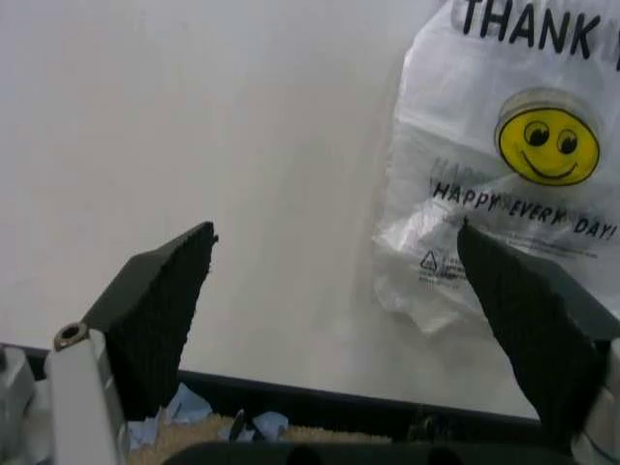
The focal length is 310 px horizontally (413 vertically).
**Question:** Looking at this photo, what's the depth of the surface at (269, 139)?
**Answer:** 0.365 m

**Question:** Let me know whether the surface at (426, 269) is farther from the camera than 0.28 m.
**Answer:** Yes

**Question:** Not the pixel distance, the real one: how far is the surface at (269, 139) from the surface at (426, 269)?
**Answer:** 0.211 m

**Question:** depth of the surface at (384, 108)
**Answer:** 0.365 m

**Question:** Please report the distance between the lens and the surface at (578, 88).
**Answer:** 0.320 m

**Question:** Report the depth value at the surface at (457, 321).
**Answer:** 0.362 m

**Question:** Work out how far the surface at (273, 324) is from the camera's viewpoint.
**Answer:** 0.428 m

